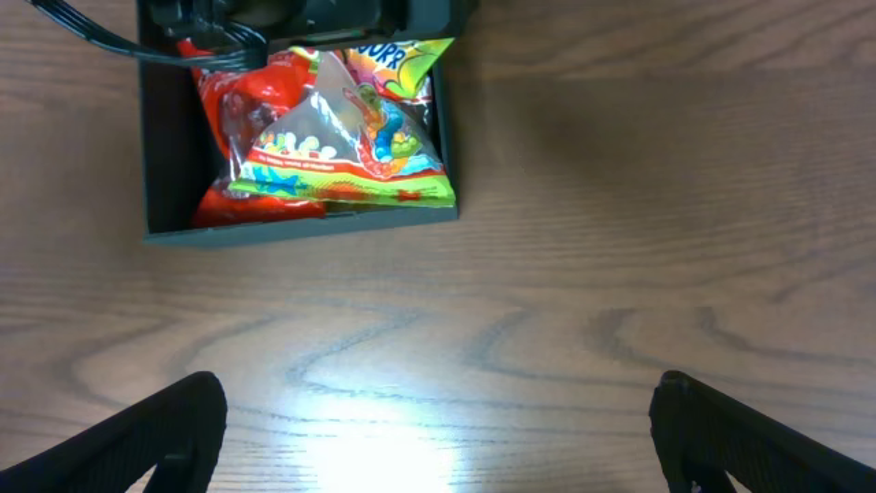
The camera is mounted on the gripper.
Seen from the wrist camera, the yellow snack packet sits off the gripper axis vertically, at fifty-nine millimetres up.
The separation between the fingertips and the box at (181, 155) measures three hundred six millimetres.
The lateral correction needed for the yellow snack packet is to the left.
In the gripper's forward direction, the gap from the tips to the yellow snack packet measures two hundred twenty-nine millimetres.
